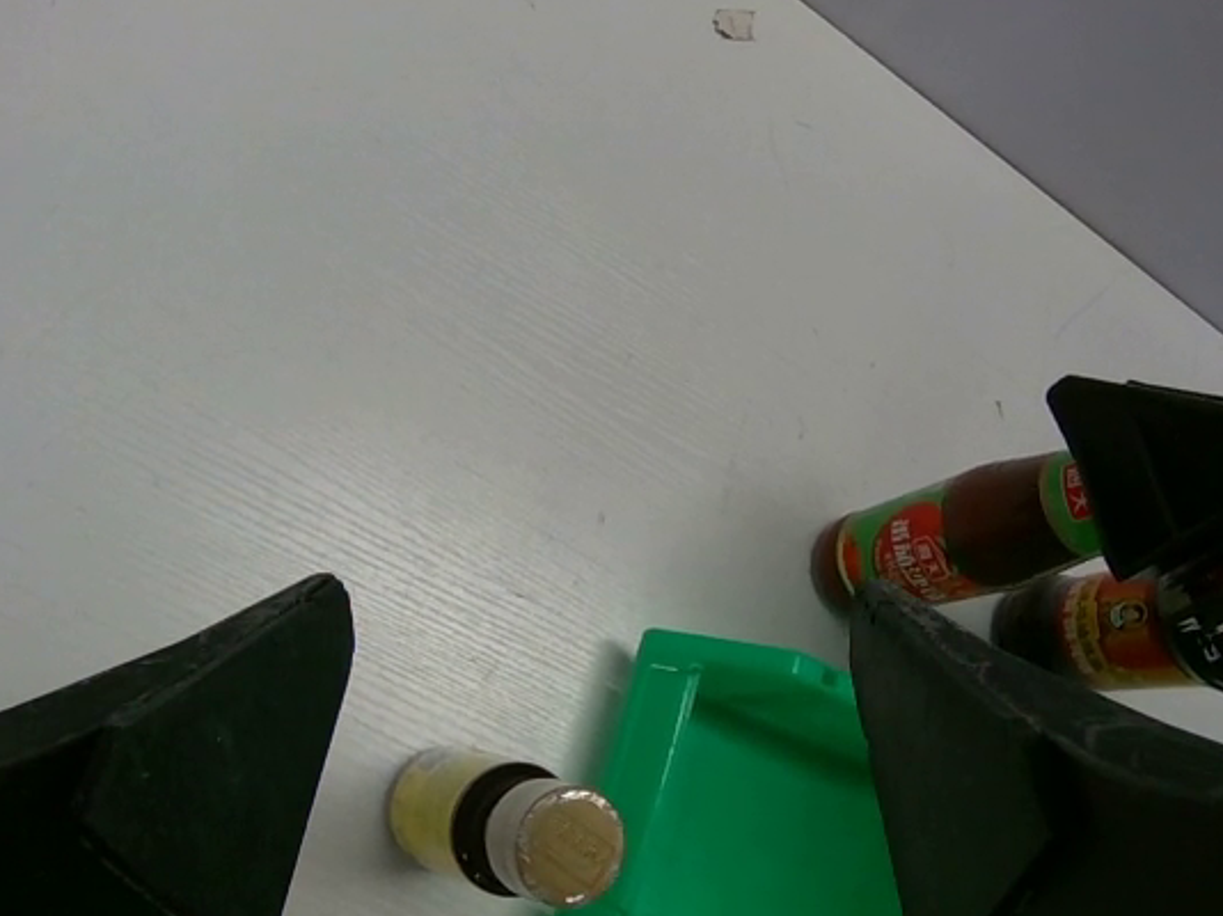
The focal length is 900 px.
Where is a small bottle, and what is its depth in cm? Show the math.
Location: (491, 820)
Opposite edges: (491, 891), (521, 764)
Span in the image = sqrt((521 - 491)^2 + (891 - 764)^2) = 130 px
Real span ≈ 3.4 cm
Distance from the camera = focal length * real span / span in the image = 900 * 3.4 / 130 = 23.5 cm
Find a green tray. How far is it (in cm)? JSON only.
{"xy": [754, 905], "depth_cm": 37.9}
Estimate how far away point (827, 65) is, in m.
0.527
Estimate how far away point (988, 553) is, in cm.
35.5
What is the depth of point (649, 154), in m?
0.459
